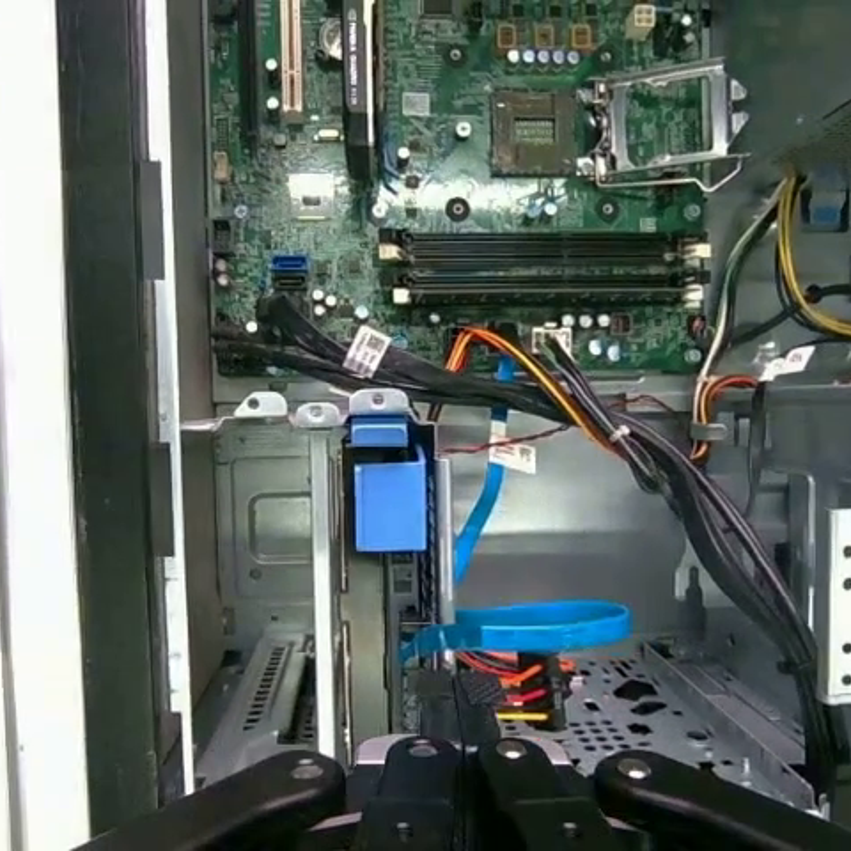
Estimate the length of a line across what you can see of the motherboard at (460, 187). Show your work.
Actual size ≈ 24.1 cm
Endpoints: (213, 187), (699, 187)
Apparent size = 699 - 213 = 486 px
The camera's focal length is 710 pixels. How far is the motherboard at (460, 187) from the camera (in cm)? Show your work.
Depth = focal length * actual size / apparent size = 710 * 24.1 / 486 = 35.2 cm
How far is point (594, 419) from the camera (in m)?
0.30
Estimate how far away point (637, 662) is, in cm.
36.3
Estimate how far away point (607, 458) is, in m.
0.37
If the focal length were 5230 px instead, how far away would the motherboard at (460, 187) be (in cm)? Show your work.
Depth = focal length * actual size / apparent size = 5230 * 24.1 / 486 = 259.3 cm
